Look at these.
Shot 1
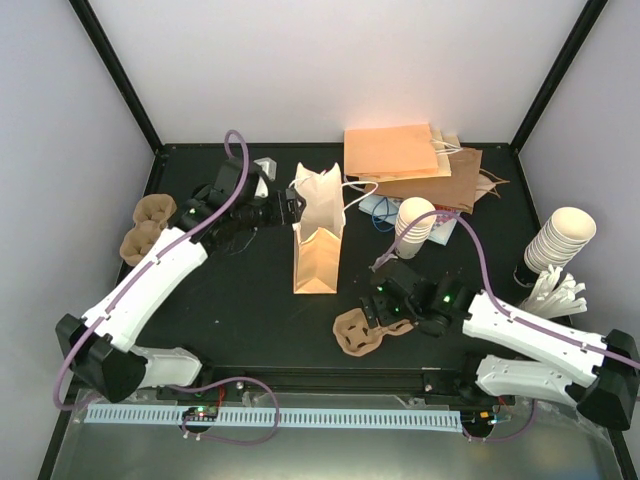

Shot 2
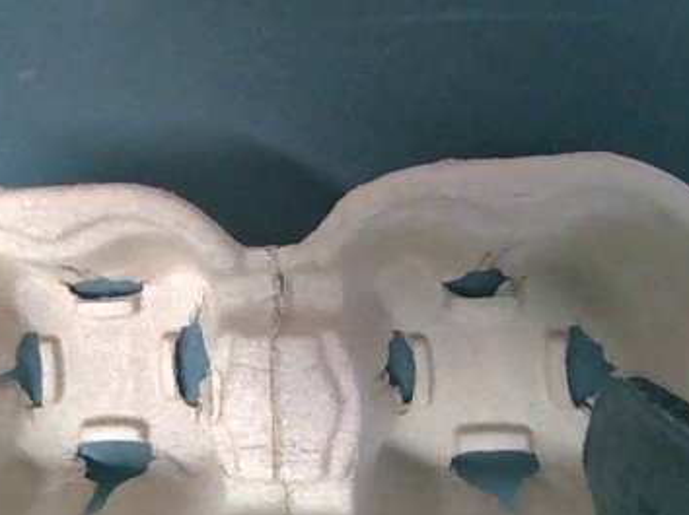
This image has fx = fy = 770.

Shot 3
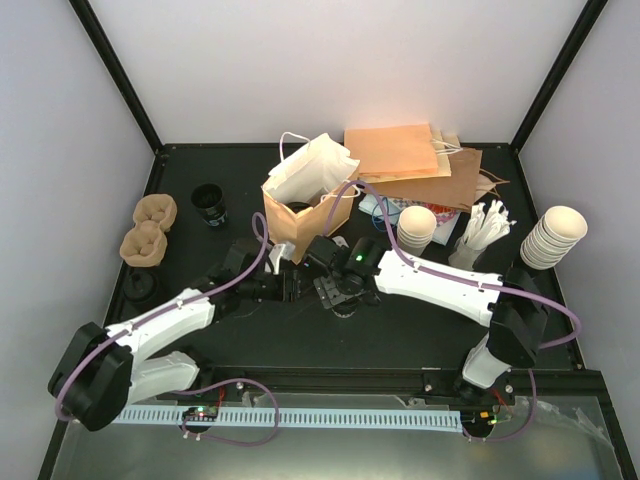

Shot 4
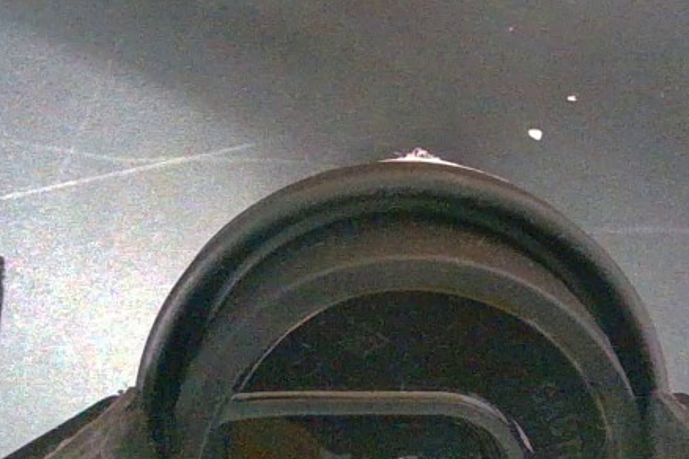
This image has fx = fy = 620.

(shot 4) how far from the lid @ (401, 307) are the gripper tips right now approximately 2.3cm
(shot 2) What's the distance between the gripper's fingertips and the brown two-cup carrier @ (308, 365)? approximately 7.8cm
